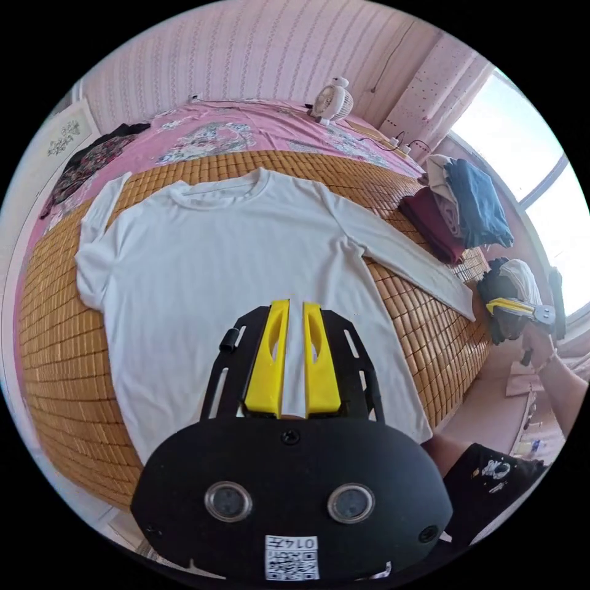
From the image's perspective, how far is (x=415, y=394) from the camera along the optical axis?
0.39 metres

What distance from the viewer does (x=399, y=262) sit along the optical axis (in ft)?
1.70

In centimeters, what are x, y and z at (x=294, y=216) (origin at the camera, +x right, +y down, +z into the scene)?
(-0.5, -24.3, 46.4)

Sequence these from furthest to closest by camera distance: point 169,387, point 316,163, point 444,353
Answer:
point 316,163 > point 444,353 > point 169,387

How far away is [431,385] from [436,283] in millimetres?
388

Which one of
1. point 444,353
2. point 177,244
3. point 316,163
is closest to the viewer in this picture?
point 177,244

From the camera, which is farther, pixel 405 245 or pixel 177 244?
pixel 405 245

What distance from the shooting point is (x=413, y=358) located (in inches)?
16.69

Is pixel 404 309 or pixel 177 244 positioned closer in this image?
pixel 177 244

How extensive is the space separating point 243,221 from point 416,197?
2.349 feet

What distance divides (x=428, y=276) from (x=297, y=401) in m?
0.62

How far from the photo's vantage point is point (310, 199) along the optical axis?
50.8 cm

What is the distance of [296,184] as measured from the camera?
1.675ft

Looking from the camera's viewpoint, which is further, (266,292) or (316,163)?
(316,163)

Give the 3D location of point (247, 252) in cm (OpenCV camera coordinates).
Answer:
(-12.0, -11.8, 40.4)

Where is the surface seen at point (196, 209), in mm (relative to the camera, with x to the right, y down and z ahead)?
(-281, -259, 400)

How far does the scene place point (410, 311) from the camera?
1.553ft

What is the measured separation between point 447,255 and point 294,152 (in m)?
0.81

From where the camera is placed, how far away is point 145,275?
0.32 m

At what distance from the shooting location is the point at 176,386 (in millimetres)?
277

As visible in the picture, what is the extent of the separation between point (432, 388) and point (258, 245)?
2.239ft

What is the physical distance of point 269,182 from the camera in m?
0.48

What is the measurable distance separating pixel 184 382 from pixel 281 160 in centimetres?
80.6
